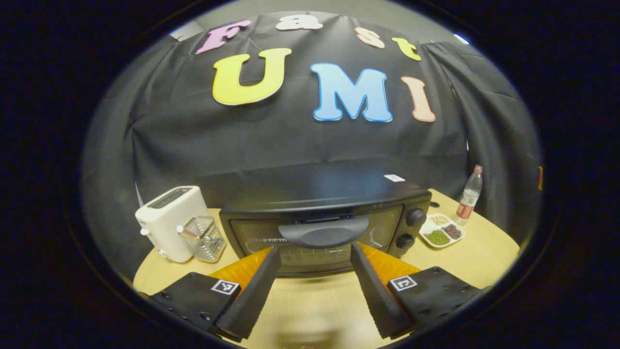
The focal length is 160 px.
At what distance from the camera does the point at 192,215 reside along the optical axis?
32.5 centimetres

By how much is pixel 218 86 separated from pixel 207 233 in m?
0.621

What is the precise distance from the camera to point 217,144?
0.521m

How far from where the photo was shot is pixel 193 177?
1.733 ft

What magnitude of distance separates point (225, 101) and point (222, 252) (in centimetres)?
60.9

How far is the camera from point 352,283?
23.2cm

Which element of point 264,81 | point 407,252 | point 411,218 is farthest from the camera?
point 264,81

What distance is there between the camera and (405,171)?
2.142ft

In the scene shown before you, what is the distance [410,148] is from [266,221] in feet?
2.400

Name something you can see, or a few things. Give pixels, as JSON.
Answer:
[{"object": "curved handle", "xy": [323, 233]}]

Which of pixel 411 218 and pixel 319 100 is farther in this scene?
pixel 319 100

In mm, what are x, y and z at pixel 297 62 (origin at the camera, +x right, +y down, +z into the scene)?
(-55, -553, 482)

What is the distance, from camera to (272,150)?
567 mm

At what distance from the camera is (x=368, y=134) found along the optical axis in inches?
23.48

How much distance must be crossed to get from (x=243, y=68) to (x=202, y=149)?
17.19 inches

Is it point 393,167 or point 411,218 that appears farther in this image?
point 393,167

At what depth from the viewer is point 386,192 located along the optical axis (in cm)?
22.6

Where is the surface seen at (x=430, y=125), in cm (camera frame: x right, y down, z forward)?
(66.0, -32.8, 61.5)
